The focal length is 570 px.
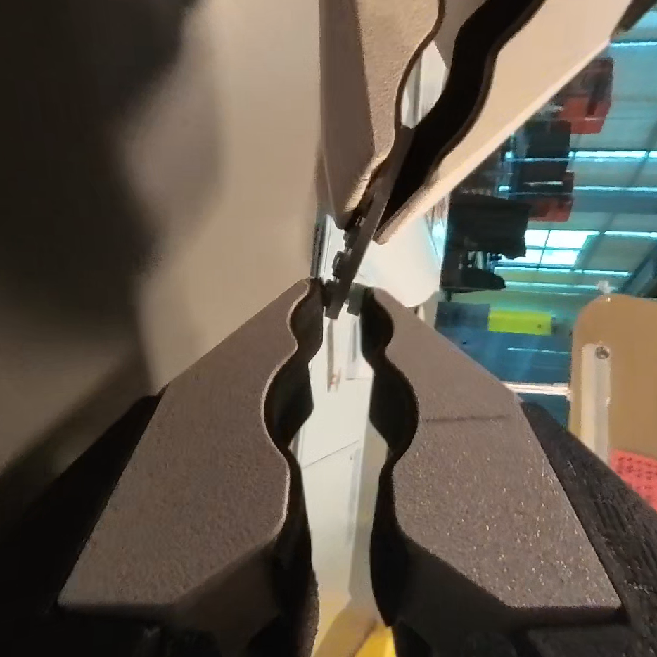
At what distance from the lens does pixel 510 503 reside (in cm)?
7.6

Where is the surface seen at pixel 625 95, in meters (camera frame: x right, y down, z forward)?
(2.450, -1.906, 4.630)

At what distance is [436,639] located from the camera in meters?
0.07

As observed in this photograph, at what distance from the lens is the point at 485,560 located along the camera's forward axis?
6.8cm

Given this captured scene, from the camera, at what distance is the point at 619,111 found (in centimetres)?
483.8

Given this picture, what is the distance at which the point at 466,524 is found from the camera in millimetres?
73

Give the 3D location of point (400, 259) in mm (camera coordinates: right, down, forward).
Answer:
(35, -33, 274)

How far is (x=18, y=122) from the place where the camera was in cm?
8.6

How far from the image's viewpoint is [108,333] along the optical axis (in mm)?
110

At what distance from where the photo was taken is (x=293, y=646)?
202 millimetres

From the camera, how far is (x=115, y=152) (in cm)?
10.7
